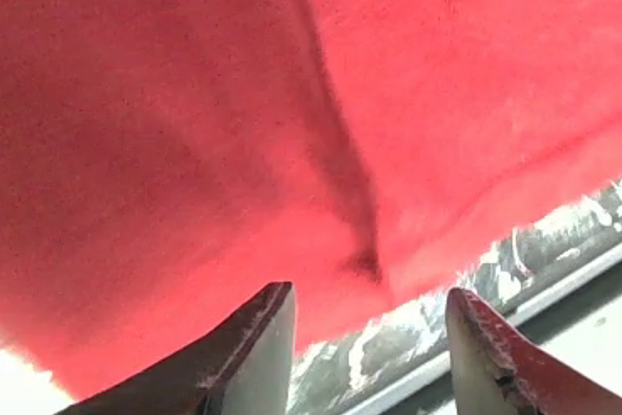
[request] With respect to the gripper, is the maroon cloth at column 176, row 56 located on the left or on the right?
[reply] Left.
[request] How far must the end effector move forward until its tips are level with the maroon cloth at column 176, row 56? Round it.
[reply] 2 centimeters.
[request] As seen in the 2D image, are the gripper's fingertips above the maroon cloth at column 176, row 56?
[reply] No.
